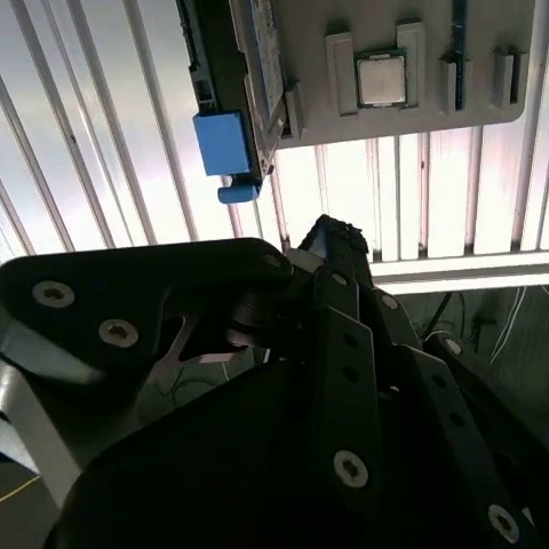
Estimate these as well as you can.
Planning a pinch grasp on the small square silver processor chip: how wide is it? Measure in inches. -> Best guess: 1.2 in.
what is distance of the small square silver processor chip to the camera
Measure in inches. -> Approximately 12.2 in.
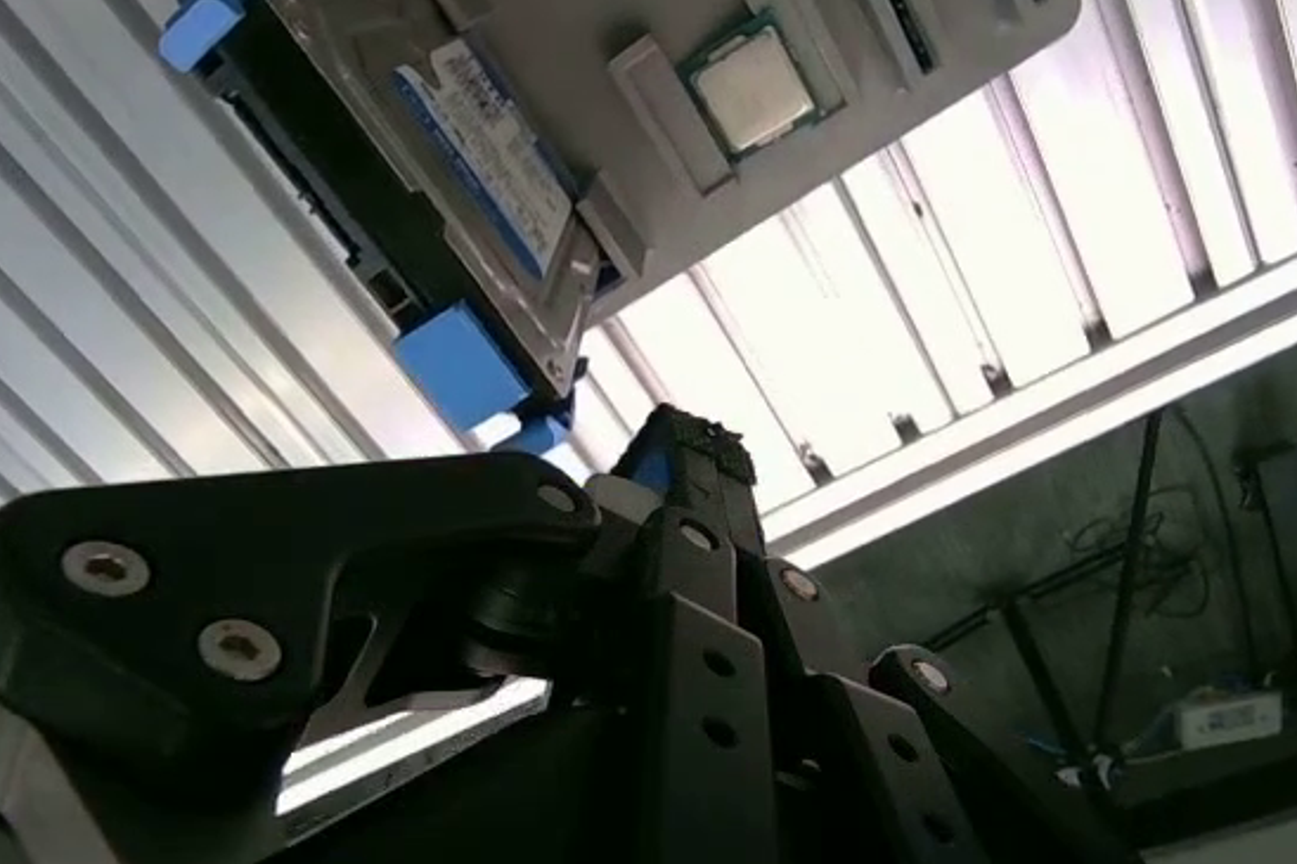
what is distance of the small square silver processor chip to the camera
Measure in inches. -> Approximately 12.2 in.
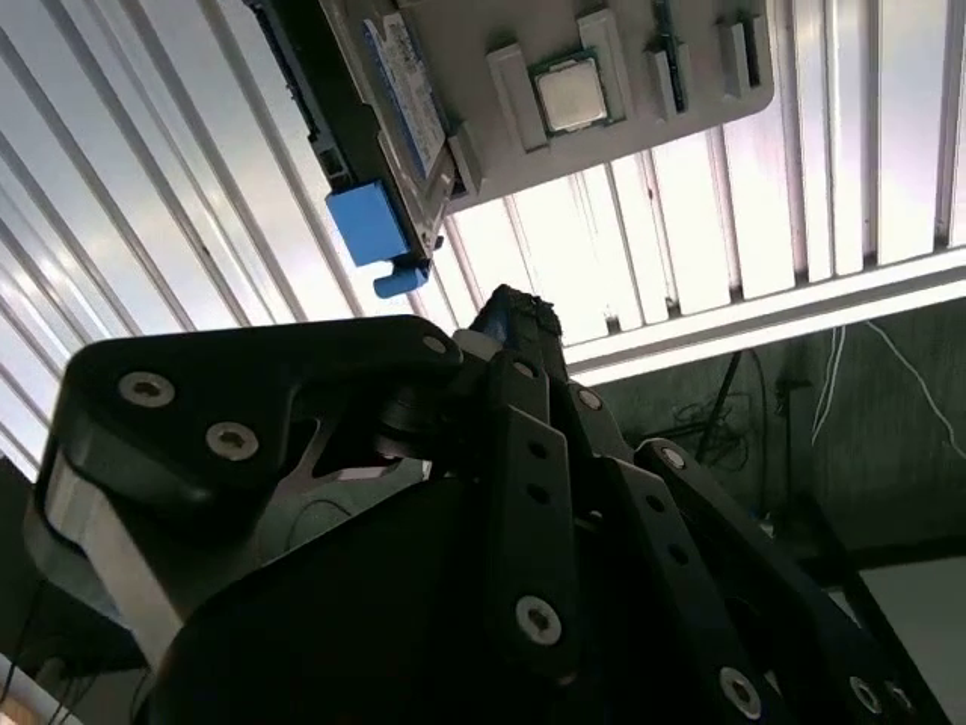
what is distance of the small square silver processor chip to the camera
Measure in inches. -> Approximately 12.2 in.
